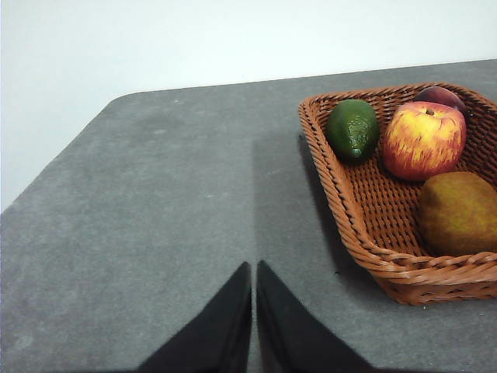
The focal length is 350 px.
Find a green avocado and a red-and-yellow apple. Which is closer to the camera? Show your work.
Green avocado: pixel (352, 130), depth: about 35.6 cm
Red-and-yellow apple: pixel (425, 135), depth: about 30.3 cm
Comparison: 30.3 < 35.6
Closer to the camera: red-and-yellow apple
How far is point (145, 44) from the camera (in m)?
0.659
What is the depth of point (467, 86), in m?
0.582
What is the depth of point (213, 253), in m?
0.300
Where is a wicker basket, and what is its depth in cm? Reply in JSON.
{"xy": [373, 205], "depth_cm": 31.9}
